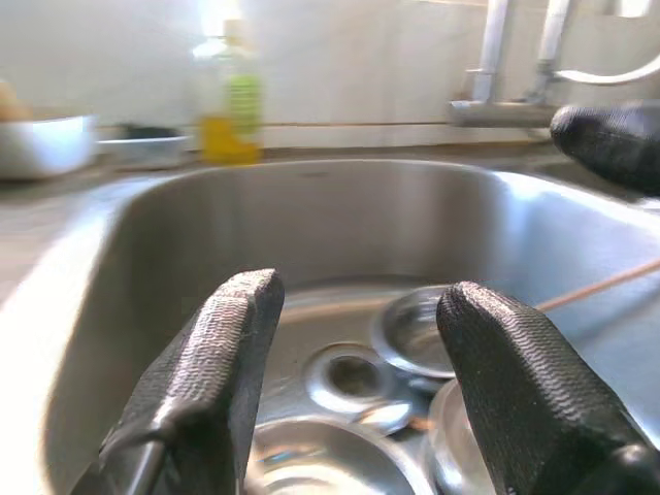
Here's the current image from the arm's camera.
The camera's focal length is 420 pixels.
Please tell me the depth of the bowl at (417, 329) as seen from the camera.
49 cm.
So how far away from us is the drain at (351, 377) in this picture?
47 cm.
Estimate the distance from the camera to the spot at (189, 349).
6 cm.
